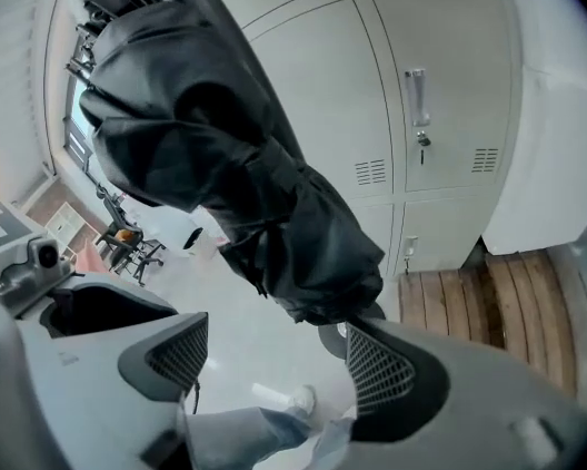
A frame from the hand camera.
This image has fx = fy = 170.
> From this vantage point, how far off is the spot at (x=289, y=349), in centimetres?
67.3
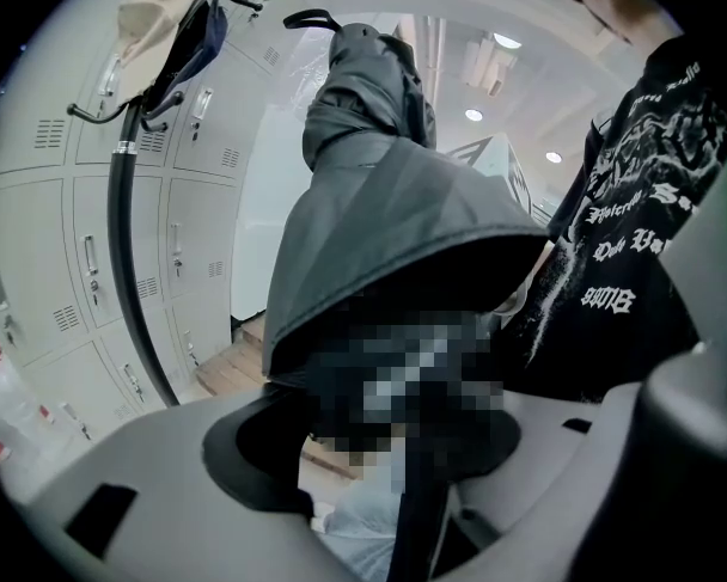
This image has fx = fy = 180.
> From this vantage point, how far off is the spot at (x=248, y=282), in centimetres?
78.7
